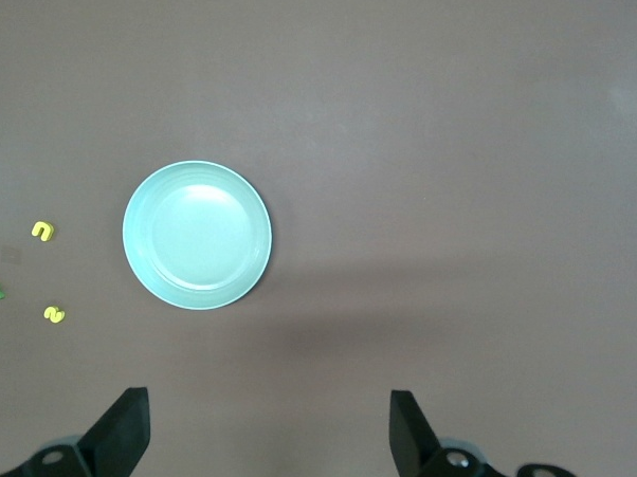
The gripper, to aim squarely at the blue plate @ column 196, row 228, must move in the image up.
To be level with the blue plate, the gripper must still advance 16.1 inches.
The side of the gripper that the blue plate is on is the left.
